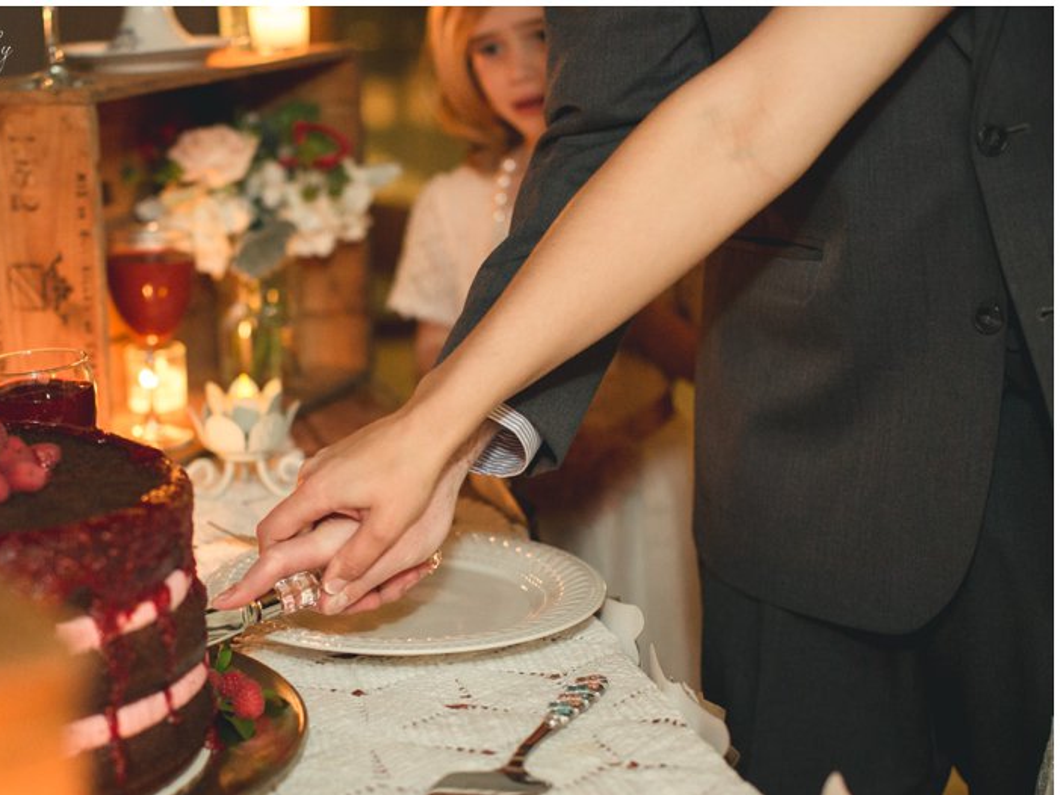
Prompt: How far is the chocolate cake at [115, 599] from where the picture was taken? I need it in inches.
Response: 49.0

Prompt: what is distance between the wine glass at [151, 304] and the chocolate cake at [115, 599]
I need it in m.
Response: 1.007

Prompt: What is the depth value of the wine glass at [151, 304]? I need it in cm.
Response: 222.0

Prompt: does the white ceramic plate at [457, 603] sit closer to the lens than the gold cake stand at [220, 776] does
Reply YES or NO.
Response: NO

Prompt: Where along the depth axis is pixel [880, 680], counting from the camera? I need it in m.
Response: 1.779

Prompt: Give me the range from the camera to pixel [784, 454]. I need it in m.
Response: 1.695

